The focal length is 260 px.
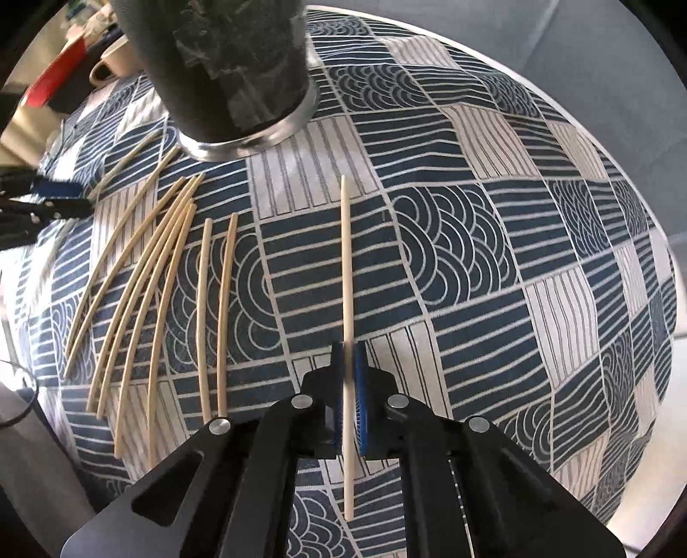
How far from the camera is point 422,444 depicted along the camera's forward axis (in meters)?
0.06

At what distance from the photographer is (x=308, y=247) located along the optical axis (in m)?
0.14

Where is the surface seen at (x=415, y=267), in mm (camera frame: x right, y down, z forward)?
(39, -9, 136)

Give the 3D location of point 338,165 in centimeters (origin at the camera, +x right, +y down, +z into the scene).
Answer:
(-0.2, -7.3, 15.0)

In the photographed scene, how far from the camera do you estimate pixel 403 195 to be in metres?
0.15

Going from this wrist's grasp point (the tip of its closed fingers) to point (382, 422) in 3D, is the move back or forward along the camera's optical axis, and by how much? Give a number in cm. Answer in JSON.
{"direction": "back", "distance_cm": 5.6}

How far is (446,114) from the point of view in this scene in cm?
16.5

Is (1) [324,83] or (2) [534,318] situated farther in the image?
(1) [324,83]

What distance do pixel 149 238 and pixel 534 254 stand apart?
0.831 feet

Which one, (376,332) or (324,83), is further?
(324,83)

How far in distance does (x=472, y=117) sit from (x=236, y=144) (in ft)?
0.60

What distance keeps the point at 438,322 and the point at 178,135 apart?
229mm

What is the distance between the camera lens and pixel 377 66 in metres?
0.18

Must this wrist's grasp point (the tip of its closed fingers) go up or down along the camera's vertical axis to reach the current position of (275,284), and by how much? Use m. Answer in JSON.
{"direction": "up", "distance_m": 0.037}

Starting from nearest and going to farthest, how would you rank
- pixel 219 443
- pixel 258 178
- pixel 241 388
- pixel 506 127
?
pixel 219 443 < pixel 241 388 < pixel 258 178 < pixel 506 127

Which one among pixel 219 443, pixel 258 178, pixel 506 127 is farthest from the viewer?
pixel 506 127

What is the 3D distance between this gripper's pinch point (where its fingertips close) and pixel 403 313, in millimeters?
37

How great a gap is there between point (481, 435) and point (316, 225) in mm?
123

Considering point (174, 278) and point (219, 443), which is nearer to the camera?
point (219, 443)

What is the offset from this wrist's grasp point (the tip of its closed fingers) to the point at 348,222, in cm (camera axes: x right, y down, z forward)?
(0.2, -7.0, 1.0)

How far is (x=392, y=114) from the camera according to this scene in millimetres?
162

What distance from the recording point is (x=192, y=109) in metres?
0.11

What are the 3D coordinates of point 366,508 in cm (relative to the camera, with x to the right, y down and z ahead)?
(1.3, 12.1, 10.5)

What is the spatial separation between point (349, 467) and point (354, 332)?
0.07 m

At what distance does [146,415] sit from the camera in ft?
0.37

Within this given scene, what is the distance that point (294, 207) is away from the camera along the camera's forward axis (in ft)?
0.47

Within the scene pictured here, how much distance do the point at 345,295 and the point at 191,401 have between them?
0.337 ft
